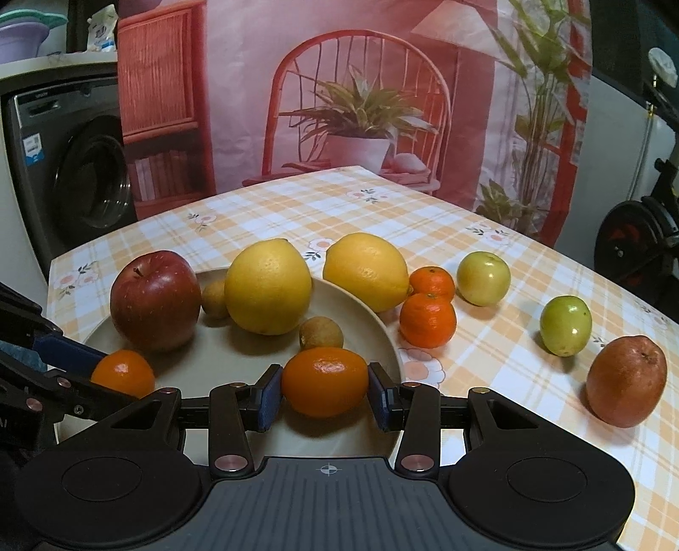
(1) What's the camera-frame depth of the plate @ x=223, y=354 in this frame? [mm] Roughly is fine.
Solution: 192 mm
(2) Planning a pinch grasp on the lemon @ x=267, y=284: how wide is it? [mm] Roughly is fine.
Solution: 54 mm
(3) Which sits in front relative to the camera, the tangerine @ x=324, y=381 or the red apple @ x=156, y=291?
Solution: The tangerine
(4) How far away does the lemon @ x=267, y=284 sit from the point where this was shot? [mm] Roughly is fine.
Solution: 178 mm
